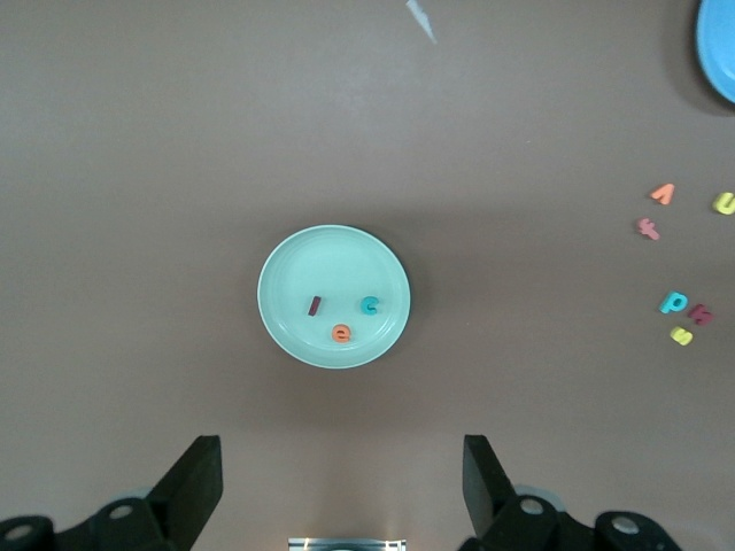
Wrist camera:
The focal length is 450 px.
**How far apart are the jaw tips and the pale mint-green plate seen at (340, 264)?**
42.8 centimeters

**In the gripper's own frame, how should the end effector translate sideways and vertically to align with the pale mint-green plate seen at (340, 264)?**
3.0 centimeters left; 4.6 centimeters up

